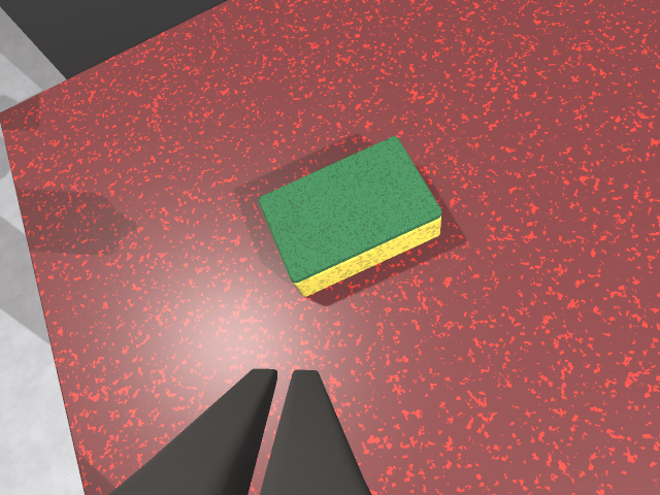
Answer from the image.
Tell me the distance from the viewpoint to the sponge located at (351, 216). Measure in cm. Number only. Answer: 30.7
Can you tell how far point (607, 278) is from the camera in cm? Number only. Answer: 30.0
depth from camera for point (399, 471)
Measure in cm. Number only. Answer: 27.7
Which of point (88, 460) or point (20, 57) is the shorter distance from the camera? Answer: point (88, 460)
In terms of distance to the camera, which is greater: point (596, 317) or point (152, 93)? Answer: point (152, 93)
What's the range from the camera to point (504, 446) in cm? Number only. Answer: 27.4
